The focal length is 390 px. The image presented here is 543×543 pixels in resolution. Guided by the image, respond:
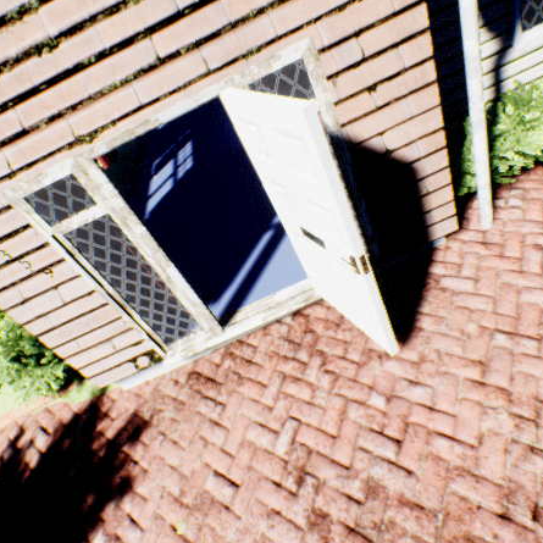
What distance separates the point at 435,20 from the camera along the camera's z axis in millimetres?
3692

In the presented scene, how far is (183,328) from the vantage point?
4502mm

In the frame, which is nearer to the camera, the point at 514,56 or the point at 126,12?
the point at 126,12

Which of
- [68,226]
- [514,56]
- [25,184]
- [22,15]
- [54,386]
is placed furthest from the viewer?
[54,386]

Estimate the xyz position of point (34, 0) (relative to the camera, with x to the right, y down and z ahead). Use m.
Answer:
(-1.40, -1.60, 2.17)

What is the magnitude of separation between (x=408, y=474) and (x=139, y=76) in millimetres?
3308

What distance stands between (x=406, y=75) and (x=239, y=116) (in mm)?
1329

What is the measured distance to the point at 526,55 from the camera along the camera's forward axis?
409cm

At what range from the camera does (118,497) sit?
375 centimetres

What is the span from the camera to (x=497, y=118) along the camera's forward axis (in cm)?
409

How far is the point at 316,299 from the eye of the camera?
4.03 meters

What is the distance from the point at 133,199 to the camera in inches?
307

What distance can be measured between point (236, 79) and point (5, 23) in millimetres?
1419

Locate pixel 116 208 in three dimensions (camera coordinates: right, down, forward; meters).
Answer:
(-1.24, -0.52, 3.07)

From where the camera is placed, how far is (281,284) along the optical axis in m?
4.37

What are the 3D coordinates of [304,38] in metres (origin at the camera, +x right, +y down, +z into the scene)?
(0.22, -1.61, 2.57)

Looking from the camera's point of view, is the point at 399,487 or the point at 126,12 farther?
the point at 399,487

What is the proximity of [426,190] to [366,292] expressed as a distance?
4.55 ft

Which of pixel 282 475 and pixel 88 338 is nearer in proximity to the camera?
pixel 282 475

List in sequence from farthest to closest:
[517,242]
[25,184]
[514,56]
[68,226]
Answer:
[514,56]
[517,242]
[68,226]
[25,184]

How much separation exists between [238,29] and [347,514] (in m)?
3.39

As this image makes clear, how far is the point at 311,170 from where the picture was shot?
88.7 inches

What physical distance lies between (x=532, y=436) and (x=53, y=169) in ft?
12.5
